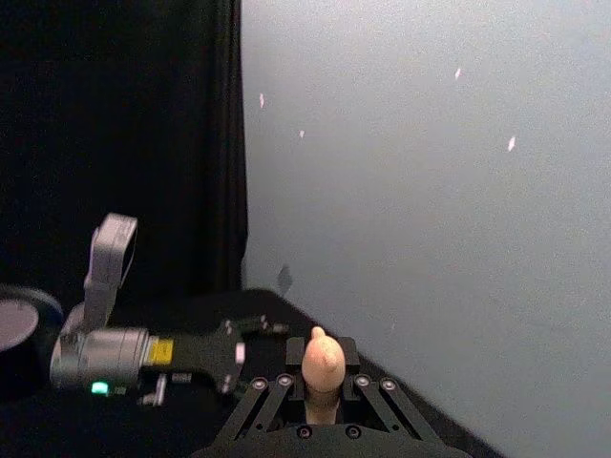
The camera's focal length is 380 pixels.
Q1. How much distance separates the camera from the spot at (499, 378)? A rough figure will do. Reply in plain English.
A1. The spot at (499, 378) is at a depth of 443 mm.

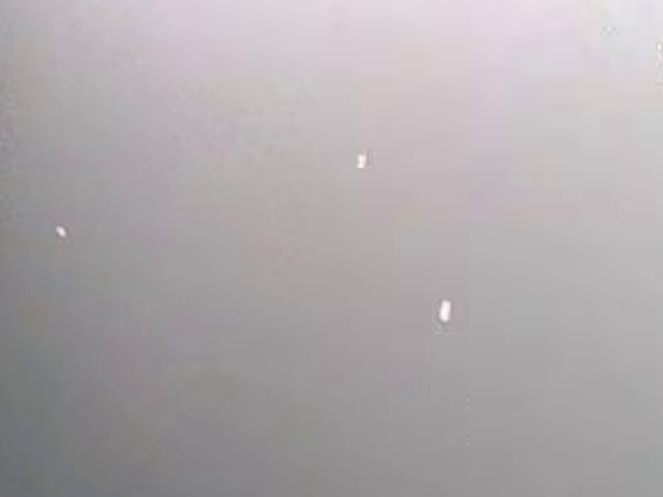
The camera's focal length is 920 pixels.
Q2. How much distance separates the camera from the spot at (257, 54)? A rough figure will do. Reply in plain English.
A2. The spot at (257, 54) is at a depth of 674 mm.

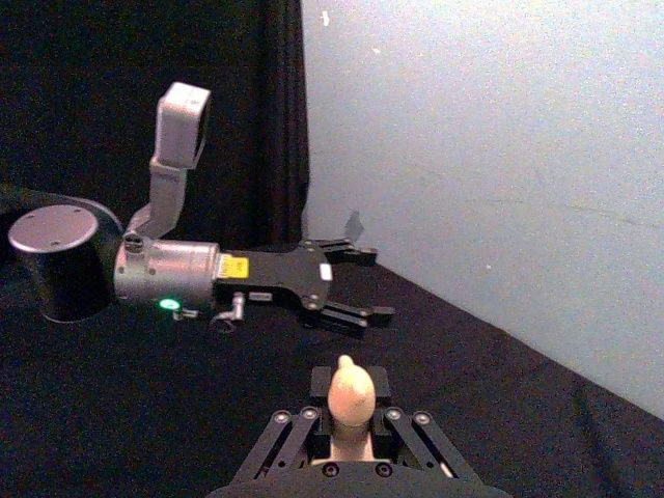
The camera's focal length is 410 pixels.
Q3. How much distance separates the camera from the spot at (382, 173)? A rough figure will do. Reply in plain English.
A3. The spot at (382, 173) is at a depth of 725 mm.

